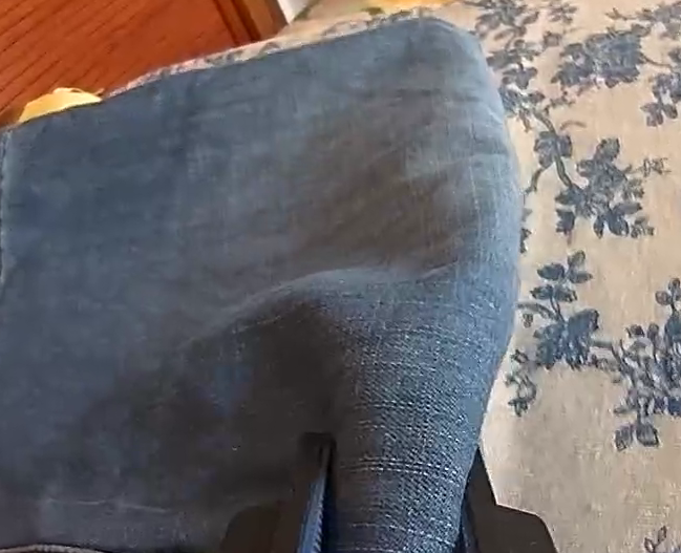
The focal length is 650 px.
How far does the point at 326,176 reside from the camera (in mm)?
209

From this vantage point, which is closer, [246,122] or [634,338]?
[634,338]

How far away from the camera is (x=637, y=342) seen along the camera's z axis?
17.8 cm

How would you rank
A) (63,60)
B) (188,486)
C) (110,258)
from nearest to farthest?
(188,486), (110,258), (63,60)

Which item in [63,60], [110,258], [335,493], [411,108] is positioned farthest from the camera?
[63,60]

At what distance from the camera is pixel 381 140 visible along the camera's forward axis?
0.206 meters

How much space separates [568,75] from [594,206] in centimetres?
10.6

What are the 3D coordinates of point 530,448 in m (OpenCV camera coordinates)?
(0.052, 0.047, 0.168)

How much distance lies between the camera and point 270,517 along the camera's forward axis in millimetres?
92

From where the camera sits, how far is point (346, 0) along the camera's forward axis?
1.293 m

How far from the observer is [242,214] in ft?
0.723

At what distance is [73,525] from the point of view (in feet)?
0.521

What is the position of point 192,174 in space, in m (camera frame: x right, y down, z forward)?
(-0.057, -0.039, 0.245)

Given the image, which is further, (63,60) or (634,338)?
(63,60)

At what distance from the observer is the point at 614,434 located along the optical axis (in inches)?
6.32

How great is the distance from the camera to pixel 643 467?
15.0cm

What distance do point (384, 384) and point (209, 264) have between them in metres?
0.116

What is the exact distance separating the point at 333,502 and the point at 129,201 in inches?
7.31

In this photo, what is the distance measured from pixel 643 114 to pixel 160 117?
20.8 centimetres

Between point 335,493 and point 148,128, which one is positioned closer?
point 335,493

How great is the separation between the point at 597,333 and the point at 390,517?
118 mm

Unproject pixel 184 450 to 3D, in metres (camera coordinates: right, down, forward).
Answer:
(-0.041, 0.045, 0.161)

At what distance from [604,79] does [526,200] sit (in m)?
0.095
